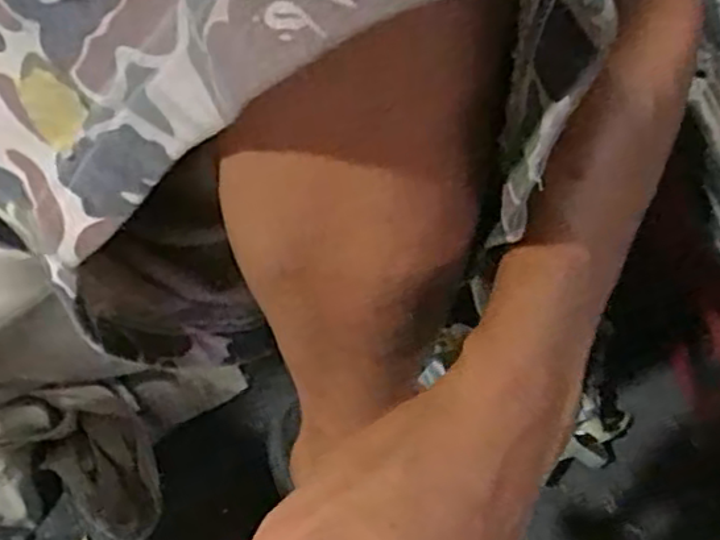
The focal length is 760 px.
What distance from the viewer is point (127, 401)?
0.555m

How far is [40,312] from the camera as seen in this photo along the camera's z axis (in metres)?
0.547

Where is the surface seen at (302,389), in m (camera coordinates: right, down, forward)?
(-0.027, 0.060, 0.372)

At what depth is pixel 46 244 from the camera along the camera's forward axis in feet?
0.955

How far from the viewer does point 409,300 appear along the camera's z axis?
27.3 cm

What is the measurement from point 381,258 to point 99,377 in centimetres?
36.3

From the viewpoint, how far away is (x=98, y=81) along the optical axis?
0.227m

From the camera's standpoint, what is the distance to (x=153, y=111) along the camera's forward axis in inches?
8.81

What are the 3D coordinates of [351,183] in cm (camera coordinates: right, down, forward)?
(-0.1, -2.2, 22.4)

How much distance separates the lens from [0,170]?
290 mm

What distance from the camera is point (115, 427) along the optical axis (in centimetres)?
54.4

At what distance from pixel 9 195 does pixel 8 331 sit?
28.6 cm

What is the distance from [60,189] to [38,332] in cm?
30.3

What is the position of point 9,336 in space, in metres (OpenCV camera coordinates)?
(-0.235, 0.051, 0.550)

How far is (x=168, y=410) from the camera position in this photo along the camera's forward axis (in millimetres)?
568
